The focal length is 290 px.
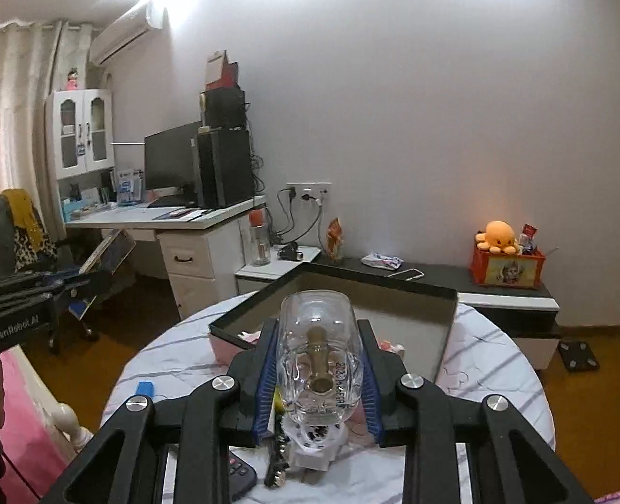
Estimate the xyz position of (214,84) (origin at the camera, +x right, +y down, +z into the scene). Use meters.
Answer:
(-0.467, -0.813, 1.192)

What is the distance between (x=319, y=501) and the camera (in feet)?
0.583

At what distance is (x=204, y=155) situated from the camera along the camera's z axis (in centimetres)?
123.7

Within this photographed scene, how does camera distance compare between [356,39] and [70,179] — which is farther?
[70,179]

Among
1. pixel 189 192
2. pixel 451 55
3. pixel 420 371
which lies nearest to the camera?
pixel 420 371

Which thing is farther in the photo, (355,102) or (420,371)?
(355,102)

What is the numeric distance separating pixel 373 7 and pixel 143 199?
6.355ft

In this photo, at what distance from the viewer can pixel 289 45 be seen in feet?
4.094

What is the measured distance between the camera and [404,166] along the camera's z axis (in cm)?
128.9

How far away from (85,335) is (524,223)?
269.8 cm

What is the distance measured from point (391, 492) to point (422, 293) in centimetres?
30.4

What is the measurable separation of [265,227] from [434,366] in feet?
3.769

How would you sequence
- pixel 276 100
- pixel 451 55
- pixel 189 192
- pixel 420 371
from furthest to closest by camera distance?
pixel 189 192 → pixel 276 100 → pixel 451 55 → pixel 420 371

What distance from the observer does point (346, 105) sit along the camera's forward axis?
127.9 centimetres

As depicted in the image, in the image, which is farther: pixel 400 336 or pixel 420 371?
pixel 400 336

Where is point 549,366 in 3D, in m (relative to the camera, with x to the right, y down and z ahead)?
(1.215, 0.580, 1.014)

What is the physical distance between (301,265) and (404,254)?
3.375 ft

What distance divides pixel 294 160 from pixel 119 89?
5.734 ft

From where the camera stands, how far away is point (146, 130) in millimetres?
1754

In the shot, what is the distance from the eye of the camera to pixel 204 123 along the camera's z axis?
4.060 ft

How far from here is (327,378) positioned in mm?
89

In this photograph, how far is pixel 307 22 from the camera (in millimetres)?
1171

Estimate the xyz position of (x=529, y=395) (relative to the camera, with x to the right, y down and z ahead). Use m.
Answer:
(0.262, 0.171, 0.243)
